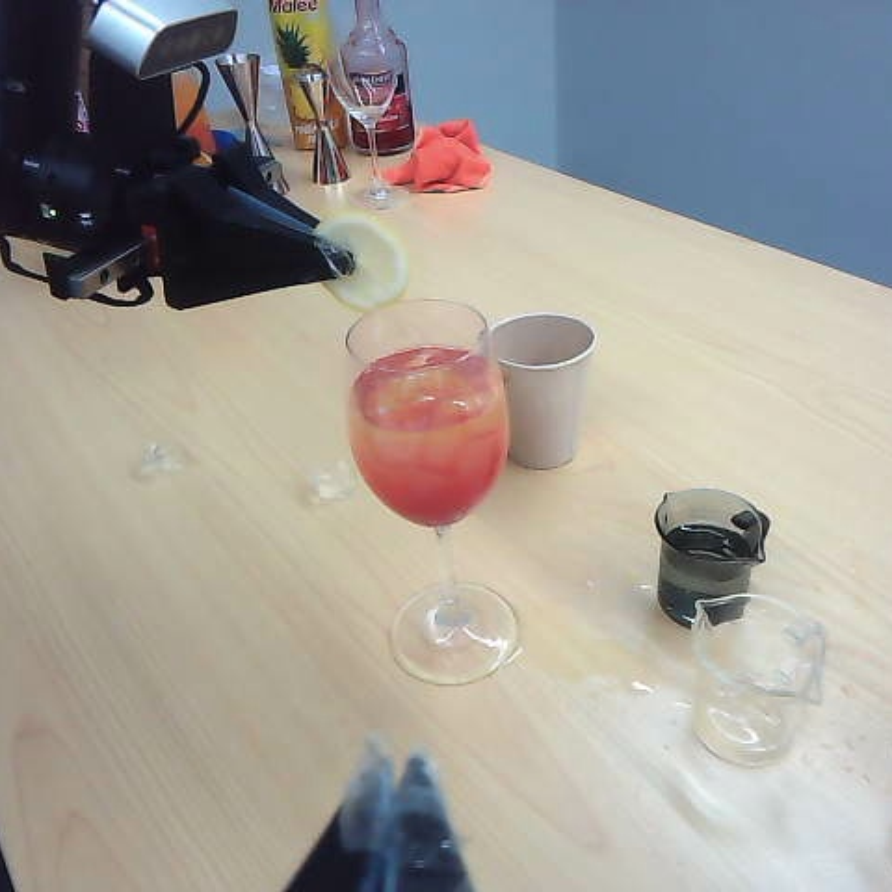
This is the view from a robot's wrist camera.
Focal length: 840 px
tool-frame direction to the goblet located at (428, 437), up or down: down
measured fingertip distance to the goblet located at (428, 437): 27.4 centimetres
